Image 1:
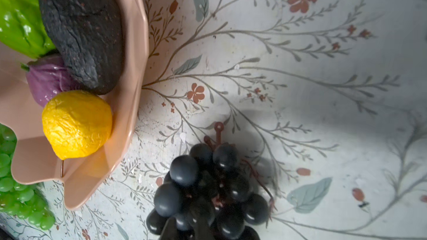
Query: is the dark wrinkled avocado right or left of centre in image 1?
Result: left
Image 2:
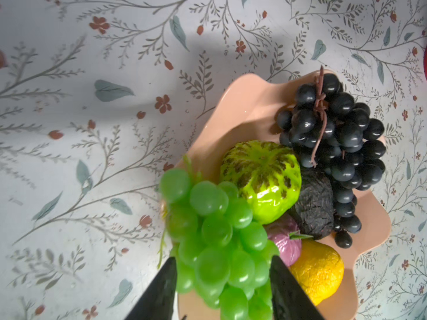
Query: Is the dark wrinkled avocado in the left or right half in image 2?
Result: right
